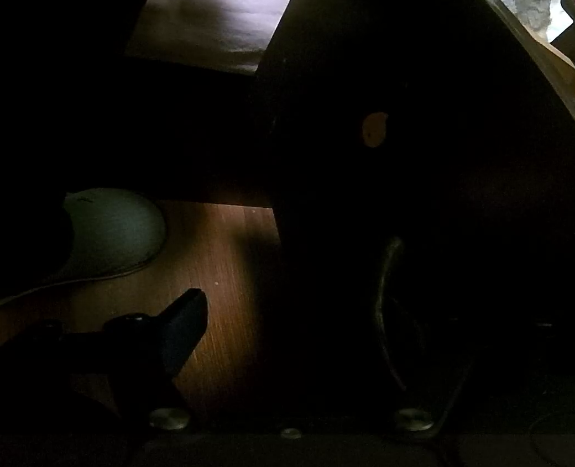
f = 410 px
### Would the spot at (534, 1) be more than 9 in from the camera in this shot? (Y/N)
Y

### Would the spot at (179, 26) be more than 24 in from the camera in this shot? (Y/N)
N

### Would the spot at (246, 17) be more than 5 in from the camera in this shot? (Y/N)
Y

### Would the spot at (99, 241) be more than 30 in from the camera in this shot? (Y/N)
N

